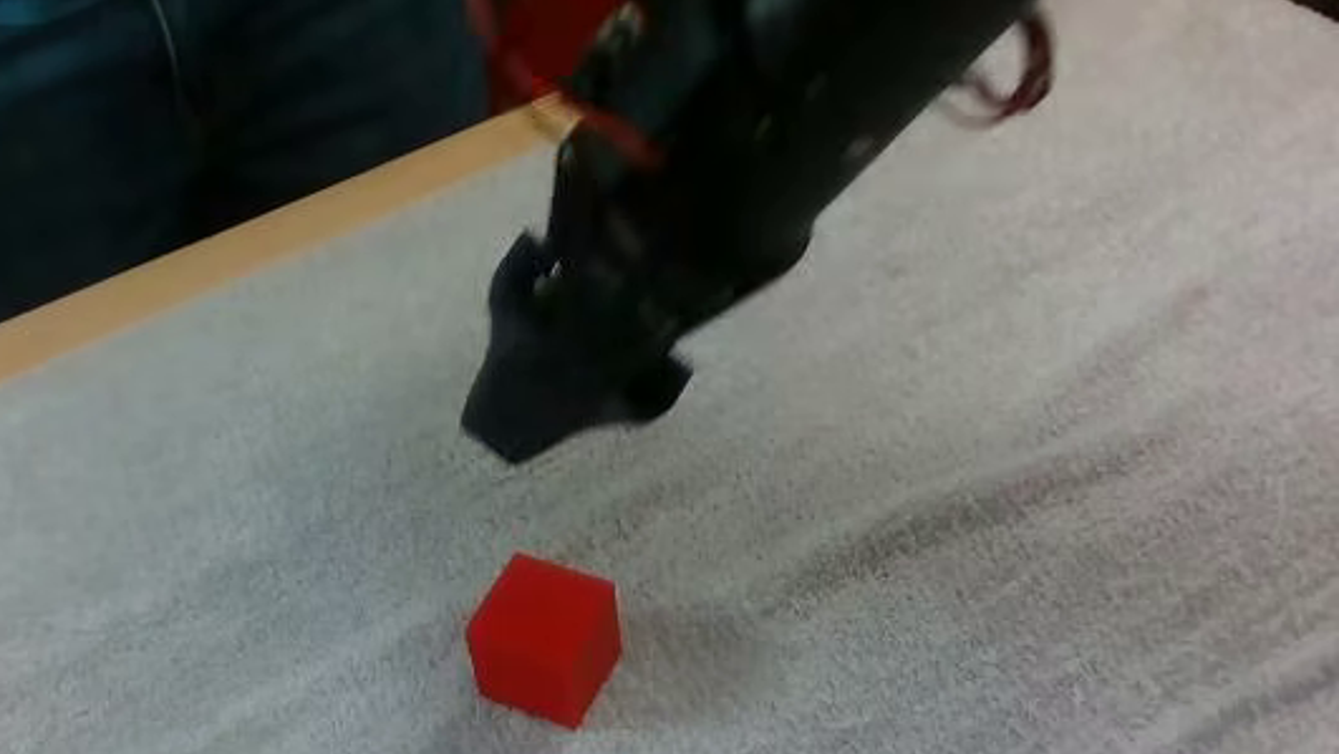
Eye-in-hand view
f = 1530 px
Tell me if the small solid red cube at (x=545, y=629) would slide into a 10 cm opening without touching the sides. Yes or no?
Yes.
